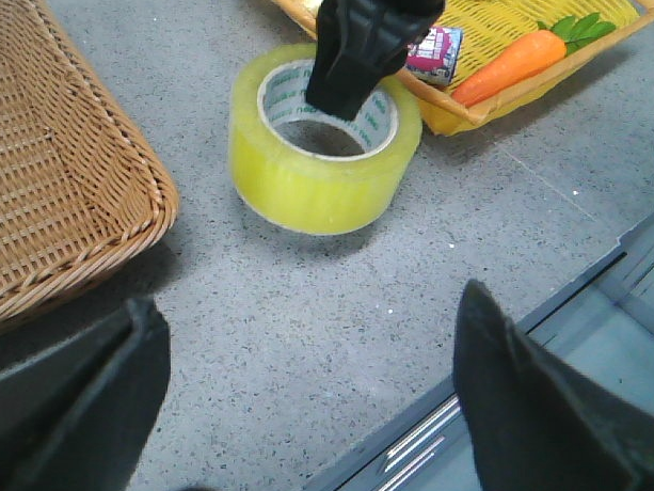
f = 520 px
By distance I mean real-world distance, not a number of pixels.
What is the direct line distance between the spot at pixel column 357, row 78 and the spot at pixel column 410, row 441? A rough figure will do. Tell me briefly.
Estimated: 0.21 meters.
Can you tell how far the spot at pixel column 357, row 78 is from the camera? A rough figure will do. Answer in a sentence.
I'd estimate 0.28 meters.
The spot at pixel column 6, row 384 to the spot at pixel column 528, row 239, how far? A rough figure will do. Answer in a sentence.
I get 0.35 meters.
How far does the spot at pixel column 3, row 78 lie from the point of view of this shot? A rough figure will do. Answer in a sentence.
The spot at pixel column 3, row 78 sits about 0.42 meters away.
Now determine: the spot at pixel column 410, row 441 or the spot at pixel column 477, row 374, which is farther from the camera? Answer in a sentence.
It's the spot at pixel column 410, row 441.
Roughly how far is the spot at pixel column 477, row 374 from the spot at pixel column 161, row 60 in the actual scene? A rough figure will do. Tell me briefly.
Roughly 0.45 meters in a straight line.
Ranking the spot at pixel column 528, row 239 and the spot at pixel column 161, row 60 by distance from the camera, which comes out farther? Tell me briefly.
The spot at pixel column 161, row 60, I'd say.
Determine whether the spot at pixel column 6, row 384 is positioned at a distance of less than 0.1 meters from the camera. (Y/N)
Y
